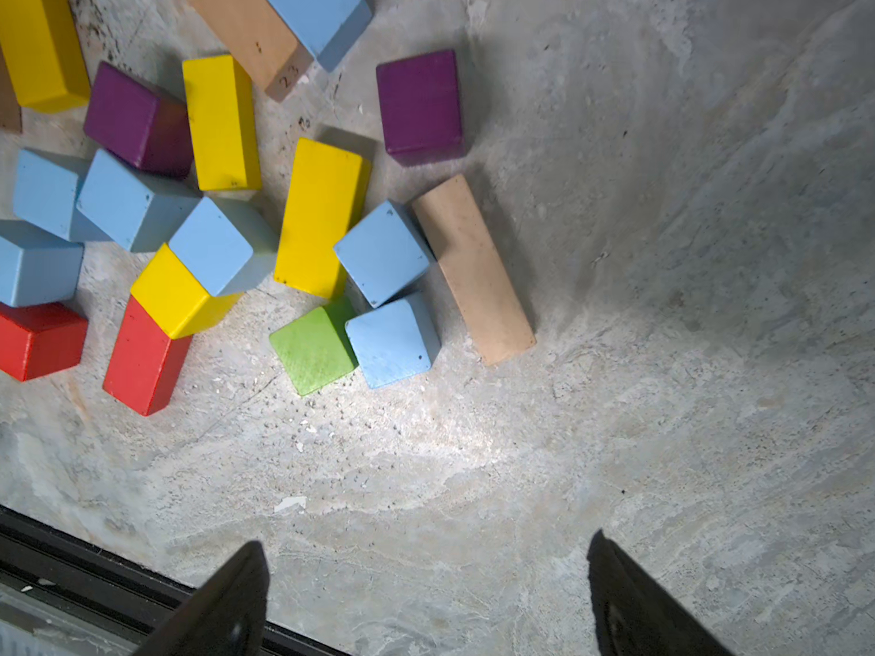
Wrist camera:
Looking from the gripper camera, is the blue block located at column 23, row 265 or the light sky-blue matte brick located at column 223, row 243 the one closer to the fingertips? the light sky-blue matte brick
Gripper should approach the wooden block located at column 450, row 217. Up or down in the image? up
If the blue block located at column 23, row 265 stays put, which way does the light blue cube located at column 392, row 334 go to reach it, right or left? left
